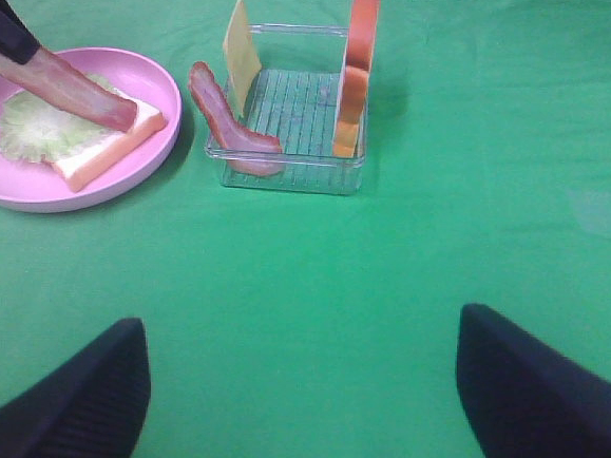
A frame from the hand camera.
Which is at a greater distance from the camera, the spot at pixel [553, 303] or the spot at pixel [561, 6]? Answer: The spot at pixel [561, 6].
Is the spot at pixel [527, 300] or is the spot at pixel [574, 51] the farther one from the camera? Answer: The spot at pixel [574, 51].
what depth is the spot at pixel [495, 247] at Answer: 42.1 centimetres.
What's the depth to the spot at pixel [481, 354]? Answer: 10.9 centimetres.
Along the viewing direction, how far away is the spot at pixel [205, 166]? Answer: 47.4 centimetres.
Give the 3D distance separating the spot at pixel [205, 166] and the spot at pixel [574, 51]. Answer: 41.7 centimetres.
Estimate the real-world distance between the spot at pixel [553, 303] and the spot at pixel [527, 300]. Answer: 1.8 centimetres.
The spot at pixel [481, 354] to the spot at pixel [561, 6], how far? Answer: 65.0 centimetres.
